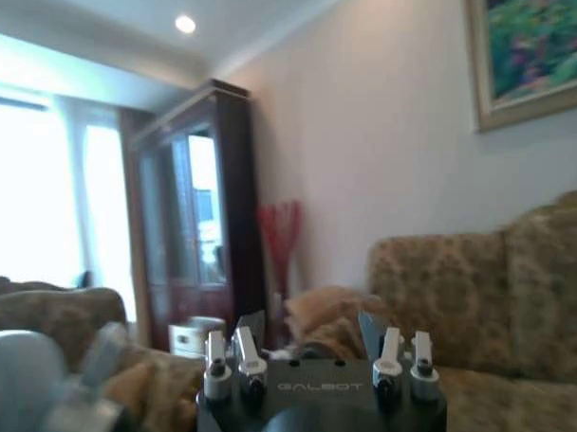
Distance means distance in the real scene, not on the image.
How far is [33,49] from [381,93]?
2596 millimetres

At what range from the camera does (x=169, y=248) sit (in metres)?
3.21

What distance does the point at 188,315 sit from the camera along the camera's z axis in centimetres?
294.4

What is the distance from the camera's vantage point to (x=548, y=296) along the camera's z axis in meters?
1.31

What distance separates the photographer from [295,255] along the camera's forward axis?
2632mm

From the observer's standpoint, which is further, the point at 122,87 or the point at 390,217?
the point at 122,87

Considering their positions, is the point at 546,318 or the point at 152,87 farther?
the point at 152,87

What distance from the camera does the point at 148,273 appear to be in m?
3.50

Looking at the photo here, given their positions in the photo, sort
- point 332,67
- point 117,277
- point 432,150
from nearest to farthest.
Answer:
point 432,150
point 332,67
point 117,277

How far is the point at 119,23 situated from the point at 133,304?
2.21 meters

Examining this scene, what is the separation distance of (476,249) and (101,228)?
3708 millimetres

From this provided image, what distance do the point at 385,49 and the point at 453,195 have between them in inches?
33.76

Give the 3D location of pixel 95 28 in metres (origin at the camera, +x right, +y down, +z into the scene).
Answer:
(-1.578, -1.148, 2.557)

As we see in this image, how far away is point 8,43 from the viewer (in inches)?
90.33

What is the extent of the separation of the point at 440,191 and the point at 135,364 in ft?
5.98

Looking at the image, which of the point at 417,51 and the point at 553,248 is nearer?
the point at 553,248

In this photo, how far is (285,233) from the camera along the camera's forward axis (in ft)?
8.39

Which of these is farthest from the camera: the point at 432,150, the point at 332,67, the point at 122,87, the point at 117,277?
the point at 117,277

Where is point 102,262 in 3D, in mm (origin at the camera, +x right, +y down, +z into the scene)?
(-2132, 404, 3537)

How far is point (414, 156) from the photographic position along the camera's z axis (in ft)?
6.49

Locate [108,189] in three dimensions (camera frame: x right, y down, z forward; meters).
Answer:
(-2.114, -0.237, 3.653)

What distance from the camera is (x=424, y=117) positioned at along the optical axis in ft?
6.34

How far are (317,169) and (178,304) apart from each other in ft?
5.68
